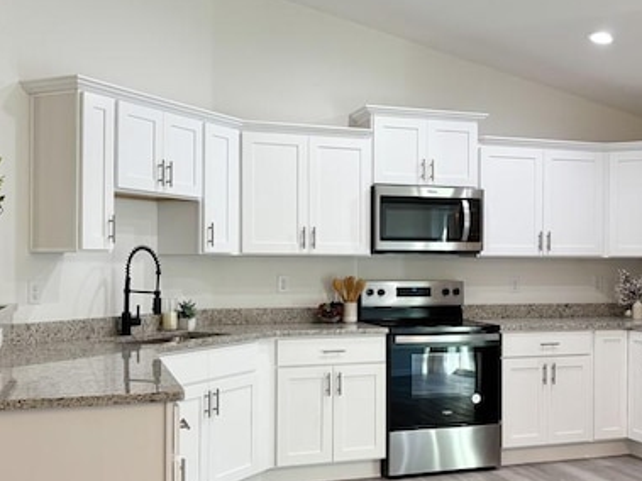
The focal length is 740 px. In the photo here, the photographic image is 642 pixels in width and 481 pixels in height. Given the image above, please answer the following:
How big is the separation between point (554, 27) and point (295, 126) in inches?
69.1

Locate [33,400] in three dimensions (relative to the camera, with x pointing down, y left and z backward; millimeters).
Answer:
(468, 830, -2251)

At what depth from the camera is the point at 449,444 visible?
4.76 metres

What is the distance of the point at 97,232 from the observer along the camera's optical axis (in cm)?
379

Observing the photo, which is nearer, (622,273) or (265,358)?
(265,358)

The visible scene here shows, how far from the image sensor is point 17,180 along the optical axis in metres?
3.82

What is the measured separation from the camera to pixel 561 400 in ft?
16.3

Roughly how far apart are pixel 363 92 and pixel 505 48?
3.44 ft

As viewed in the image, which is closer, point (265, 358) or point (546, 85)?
point (265, 358)

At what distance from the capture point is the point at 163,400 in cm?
234

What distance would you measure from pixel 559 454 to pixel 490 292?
130 cm

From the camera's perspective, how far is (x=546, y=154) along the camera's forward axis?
211 inches

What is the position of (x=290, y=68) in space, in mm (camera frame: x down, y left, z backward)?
(-1185, 199, -5268)

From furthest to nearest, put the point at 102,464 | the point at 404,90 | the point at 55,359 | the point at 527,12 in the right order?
the point at 404,90 → the point at 527,12 → the point at 55,359 → the point at 102,464

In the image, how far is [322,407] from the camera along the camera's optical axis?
4581 millimetres

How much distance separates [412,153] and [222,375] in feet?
6.54

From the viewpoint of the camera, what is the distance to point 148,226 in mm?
4628

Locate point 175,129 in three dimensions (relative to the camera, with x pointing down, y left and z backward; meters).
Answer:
(-0.61, 0.79, -4.25)

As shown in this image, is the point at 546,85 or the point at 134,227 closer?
the point at 134,227

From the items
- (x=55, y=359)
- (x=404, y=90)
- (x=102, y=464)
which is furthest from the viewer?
(x=404, y=90)

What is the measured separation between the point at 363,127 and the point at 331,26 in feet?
2.62

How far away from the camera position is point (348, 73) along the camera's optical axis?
5.38m

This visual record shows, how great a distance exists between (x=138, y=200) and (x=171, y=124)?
0.60 m
